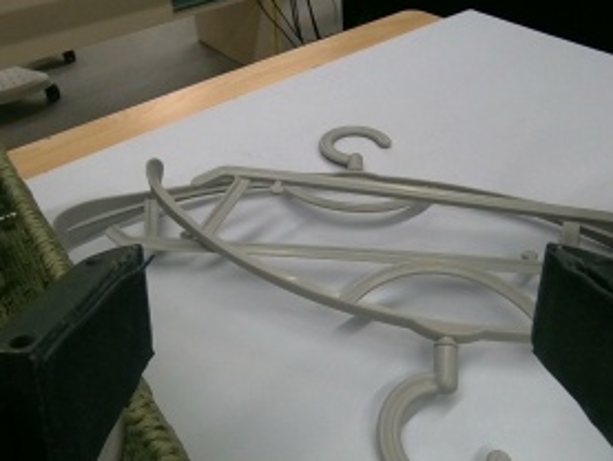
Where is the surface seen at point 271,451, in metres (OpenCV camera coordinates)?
(-0.018, 0.110, 0.236)

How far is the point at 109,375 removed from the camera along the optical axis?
0.262 ft

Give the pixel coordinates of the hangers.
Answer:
(355,267)

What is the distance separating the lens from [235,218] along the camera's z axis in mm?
366

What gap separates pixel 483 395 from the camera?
25.8 cm

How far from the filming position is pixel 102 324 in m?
0.077

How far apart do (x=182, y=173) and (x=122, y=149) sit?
7.2 centimetres

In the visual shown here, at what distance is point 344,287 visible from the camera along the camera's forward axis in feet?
1.035

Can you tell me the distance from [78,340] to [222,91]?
522 mm

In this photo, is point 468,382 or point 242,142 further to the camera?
point 242,142

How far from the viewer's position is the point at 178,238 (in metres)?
0.325

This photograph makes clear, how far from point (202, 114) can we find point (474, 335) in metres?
0.339

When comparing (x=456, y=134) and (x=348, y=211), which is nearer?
(x=348, y=211)

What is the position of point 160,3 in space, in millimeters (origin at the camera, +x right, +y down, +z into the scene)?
(-460, -712, 1504)

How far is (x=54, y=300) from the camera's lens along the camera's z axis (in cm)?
7.6

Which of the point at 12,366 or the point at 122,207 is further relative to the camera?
the point at 122,207

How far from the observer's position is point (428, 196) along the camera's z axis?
0.348 m

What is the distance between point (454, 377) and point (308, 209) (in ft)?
0.559
